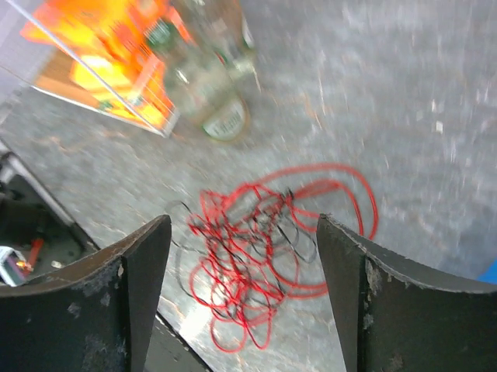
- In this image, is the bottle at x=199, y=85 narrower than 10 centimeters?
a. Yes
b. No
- a. Yes
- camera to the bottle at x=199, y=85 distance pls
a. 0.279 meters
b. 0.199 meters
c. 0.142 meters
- a. 0.279 meters
